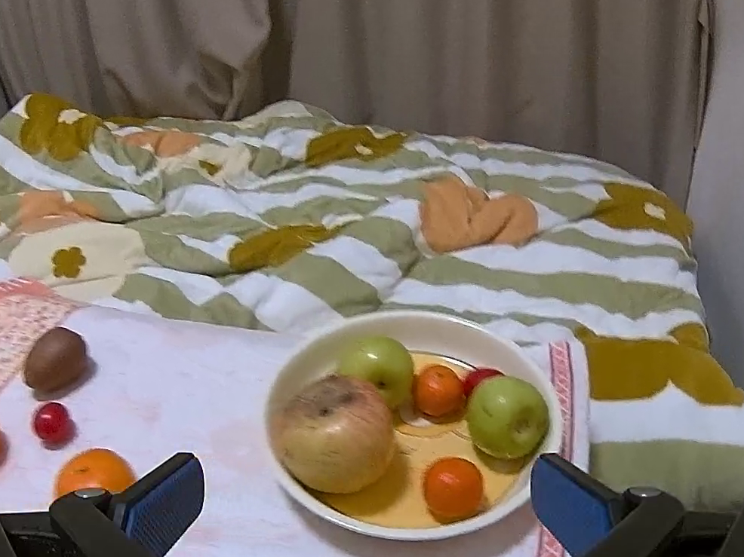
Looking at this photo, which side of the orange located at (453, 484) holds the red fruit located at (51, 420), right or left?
left
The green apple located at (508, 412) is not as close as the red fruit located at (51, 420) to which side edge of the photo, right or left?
left
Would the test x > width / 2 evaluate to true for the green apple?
yes
